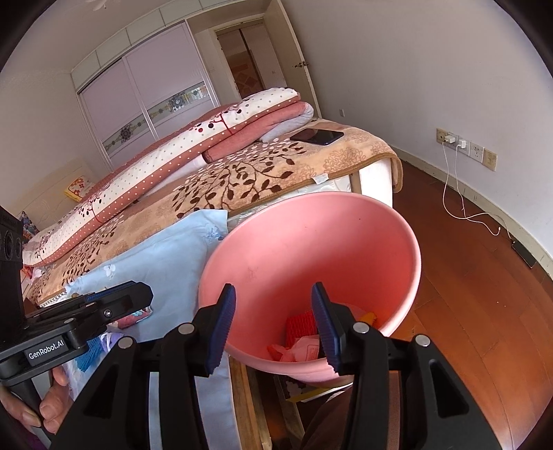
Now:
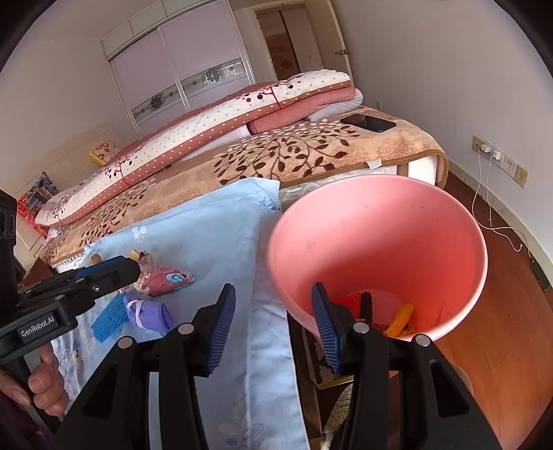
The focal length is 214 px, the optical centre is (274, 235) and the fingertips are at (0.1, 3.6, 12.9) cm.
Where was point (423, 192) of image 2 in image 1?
[358, 205]
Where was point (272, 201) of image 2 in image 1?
[219, 231]
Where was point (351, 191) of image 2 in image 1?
[285, 215]
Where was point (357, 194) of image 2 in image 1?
[293, 216]
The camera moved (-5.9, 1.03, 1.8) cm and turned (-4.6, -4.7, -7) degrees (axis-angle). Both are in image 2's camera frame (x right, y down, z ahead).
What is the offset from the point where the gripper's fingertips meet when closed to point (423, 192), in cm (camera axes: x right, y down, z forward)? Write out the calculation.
In image 1: (358, 205)
Lens distortion: too large to triangulate
Depth by eye ≈ 21.5 cm
Right of the camera ≈ 18.6 cm
Down from the camera ≈ -5.3 cm
Offset = (right, down, depth) - fingertips = (18.6, -5.3, 21.5) - (0.1, 3.6, 12.9) = (18.5, -8.9, 8.6) cm
Between the fingers? no
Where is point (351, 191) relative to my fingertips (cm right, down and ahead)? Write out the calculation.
In image 1: (285, 215)
Lens distortion: too large to triangulate
Depth by eye ≈ 27.0 cm
Right of the camera ≈ 10.4 cm
Down from the camera ≈ -5.8 cm
Offset = (right, down, depth) - fingertips = (10.4, -5.8, 27.0) - (0.1, 3.6, 12.9) = (10.3, -9.4, 14.1) cm
Between the fingers? no
